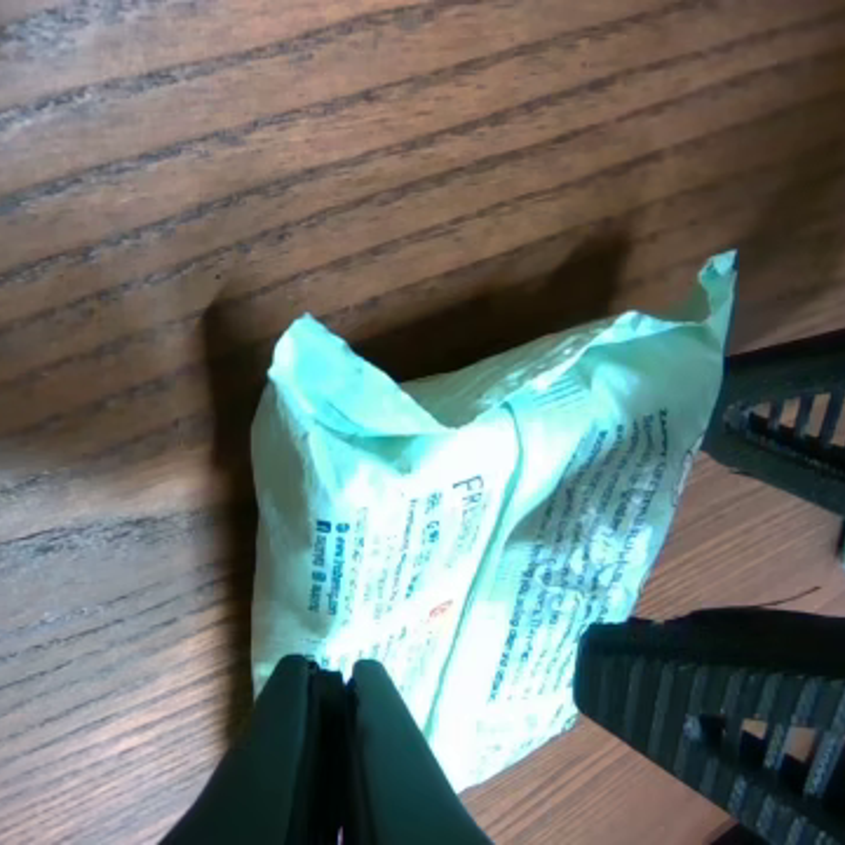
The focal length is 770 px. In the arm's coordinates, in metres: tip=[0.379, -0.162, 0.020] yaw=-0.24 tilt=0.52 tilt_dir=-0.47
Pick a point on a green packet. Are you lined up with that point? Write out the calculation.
Green packet: pixel (470, 489)
Where the gripper would land: (267, 611)
Gap right in the image ≈ 0.023 m
Gap up in the image ≈ 0.022 m
Image right, in the arm's axes = (cos(yaw), sin(yaw)) = (cos(-0.24), sin(-0.24)) = (0.971, -0.238)
Image up, in the arm's axes = (-sin(yaw), cos(yaw)) = (0.238, 0.971)
Move = gap right × image right + gap up × image up = 0.023 × (0.971, -0.238) + 0.022 × (0.238, 0.971) = (0.028, 0.016) m
Goal = tip + move = (0.379, -0.162) + (0.028, 0.016) = (0.407, -0.146) m
Distance to move = √(0.028² + 0.016²) = 0.032 m
Lined up (within 0.02 m)? 0.032 ≥ 0.02, so no
